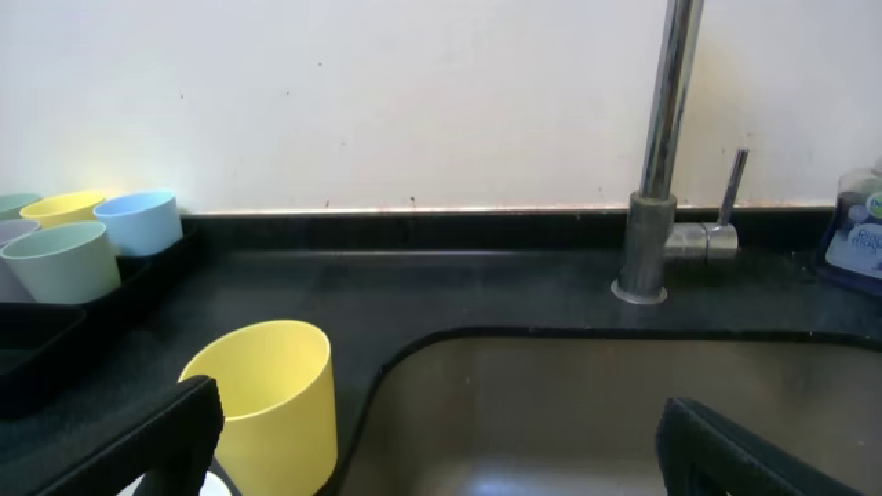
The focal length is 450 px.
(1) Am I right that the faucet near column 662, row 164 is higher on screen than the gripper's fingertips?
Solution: Yes.
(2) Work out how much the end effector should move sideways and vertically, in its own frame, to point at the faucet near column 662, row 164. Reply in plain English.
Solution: You'd move 172mm to the right and 32mm down.
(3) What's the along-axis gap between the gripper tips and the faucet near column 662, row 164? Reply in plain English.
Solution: 282mm forward.
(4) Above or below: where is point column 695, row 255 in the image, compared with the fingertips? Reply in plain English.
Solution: Point column 695, row 255 appears above the fingertips in the image.
